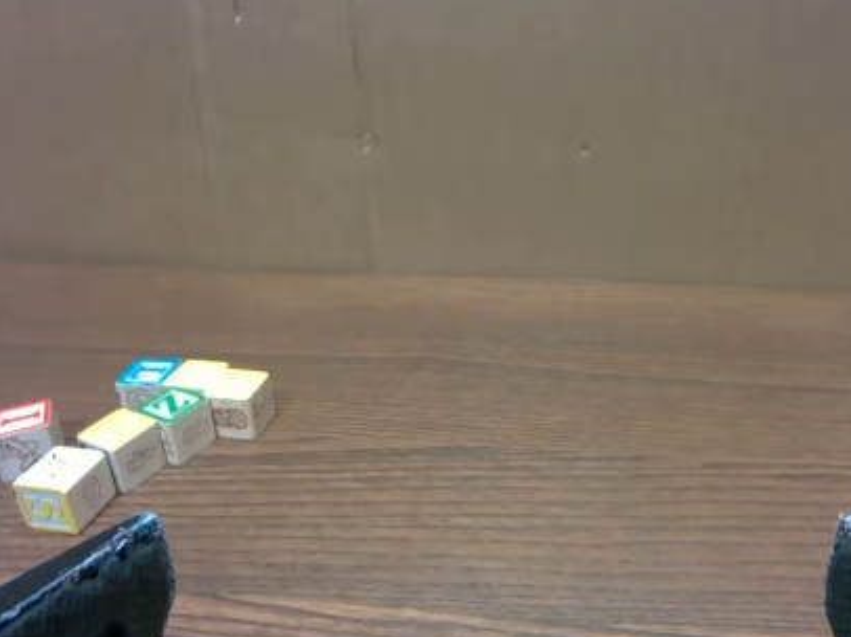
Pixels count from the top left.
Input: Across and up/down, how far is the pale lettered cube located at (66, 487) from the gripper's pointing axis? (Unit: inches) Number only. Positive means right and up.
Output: -8.4, -5.9
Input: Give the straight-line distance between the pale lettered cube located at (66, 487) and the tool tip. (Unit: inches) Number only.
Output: 12.7
